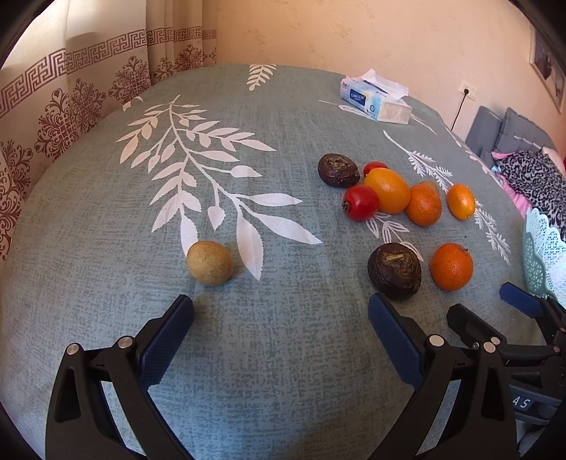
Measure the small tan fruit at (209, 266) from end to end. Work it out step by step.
Physical size ≈ 2.5 cm
Endpoints: (209, 240), (209, 285)
Apparent size = 285 - 240 = 45 px
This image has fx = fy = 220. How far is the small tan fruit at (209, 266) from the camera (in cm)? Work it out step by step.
Distance = focal length * physical size / apparent size = 220 * 2.5 / 45 = 12.2 cm
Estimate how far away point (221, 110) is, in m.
0.277
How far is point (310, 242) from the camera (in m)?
0.154
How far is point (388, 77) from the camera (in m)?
0.862
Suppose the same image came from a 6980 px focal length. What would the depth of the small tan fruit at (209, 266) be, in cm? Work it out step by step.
Distance = focal length * physical size / apparent size = 6980 * 2.5 / 45 = 387.8 cm
